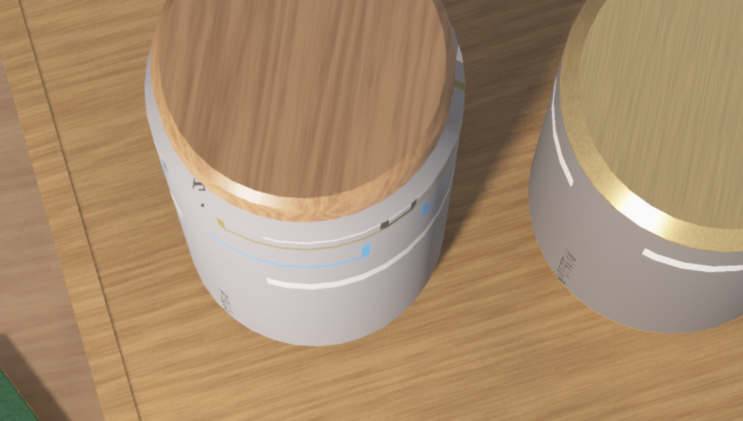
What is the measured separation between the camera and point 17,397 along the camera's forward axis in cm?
123.3

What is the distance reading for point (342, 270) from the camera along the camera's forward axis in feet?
1.749

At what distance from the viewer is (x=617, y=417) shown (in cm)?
62.5

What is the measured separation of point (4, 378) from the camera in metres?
1.235

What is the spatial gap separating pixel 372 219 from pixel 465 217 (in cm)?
13.8

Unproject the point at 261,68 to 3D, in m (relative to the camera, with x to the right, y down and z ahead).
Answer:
(-0.022, -0.029, 0.488)

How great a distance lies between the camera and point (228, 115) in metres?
0.486

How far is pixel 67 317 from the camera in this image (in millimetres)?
1276

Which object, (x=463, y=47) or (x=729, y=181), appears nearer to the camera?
(x=729, y=181)

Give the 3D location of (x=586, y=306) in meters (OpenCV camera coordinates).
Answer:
(0.057, 0.025, 0.631)

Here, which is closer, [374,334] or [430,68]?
[430,68]

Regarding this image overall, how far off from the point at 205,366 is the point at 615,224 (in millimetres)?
137

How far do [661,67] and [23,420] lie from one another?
0.752 metres

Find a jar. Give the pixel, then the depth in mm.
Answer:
(308,154), 484 mm

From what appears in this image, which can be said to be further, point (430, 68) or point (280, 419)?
point (280, 419)

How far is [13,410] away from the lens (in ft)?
4.039

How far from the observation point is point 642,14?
0.535 meters

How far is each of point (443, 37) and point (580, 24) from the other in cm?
5.7
